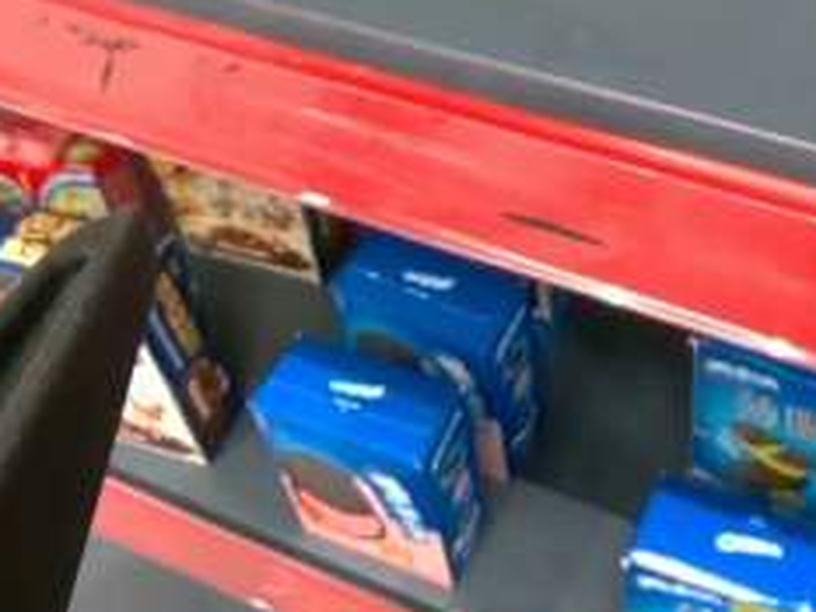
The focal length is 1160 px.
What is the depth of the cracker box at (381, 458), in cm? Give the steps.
True size ~ 12.2 cm
Opposite edges: (253, 407), (481, 498)
Size in the image = sqrt((481 - 253)**2 + (498 - 407)**2) = 245 px
Distance = focal length * true size / size in the image = 1160 * 12.2 / 245 = 57.8 cm
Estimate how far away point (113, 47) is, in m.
0.305
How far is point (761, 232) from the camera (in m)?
0.255
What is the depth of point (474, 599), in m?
0.598
